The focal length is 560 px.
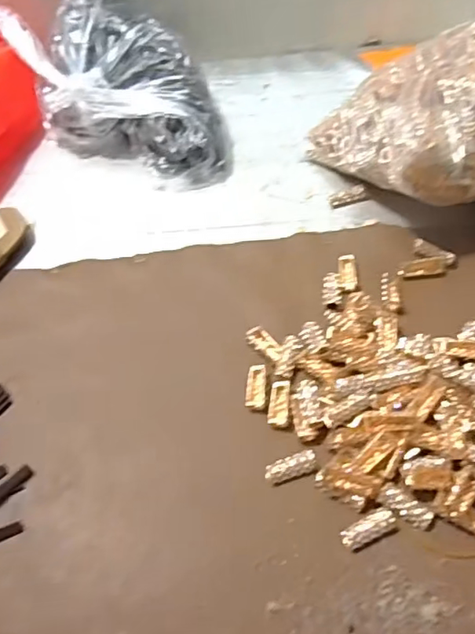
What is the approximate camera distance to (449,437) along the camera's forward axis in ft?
1.261

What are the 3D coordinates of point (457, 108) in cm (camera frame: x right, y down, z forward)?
(18.5, -17.5, 47.7)

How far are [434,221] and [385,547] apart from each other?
0.306 meters

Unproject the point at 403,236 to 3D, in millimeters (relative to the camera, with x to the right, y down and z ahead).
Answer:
(153, -75, 522)

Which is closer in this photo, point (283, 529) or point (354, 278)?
point (283, 529)

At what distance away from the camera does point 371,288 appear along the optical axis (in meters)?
0.480

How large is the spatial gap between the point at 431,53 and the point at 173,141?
25.3cm

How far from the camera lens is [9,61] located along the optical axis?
23.32 inches

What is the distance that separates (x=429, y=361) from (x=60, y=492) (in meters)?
0.286

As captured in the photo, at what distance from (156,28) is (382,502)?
52.2 centimetres

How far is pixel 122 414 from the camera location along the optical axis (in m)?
0.435

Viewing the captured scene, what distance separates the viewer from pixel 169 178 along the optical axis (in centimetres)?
58.9

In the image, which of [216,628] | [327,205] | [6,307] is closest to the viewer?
[216,628]

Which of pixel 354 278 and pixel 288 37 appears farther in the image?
pixel 288 37

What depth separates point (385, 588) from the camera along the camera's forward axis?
13.77 inches

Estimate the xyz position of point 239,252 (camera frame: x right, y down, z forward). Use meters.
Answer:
(0.001, -0.061, 0.529)

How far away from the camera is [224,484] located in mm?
396

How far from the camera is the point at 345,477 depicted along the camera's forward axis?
37.9 cm

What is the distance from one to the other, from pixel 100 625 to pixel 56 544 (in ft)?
0.203

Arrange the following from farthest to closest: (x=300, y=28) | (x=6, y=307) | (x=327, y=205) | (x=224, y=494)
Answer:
(x=300, y=28) → (x=327, y=205) → (x=6, y=307) → (x=224, y=494)

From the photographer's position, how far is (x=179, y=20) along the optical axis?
67.1 cm

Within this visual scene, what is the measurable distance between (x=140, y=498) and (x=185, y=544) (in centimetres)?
4.7
